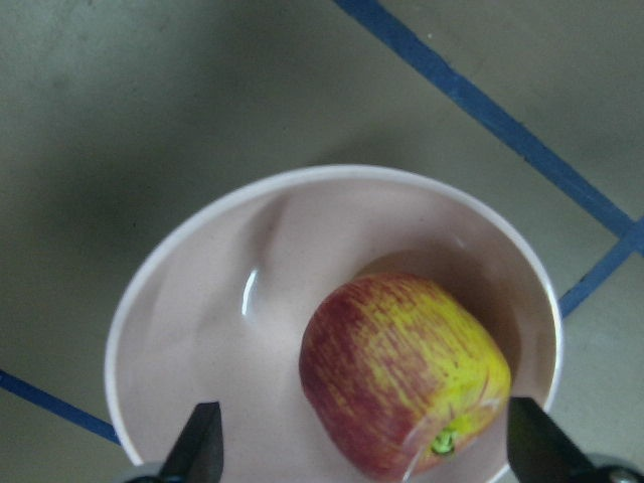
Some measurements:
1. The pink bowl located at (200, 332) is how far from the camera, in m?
0.199 m
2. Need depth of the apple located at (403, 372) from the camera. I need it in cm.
15.4 cm
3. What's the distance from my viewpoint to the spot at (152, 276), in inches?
6.8 in
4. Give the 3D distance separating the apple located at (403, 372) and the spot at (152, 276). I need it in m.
0.097 m
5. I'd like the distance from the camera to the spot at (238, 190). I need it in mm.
192 mm
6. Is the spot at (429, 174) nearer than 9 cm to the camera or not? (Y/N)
N
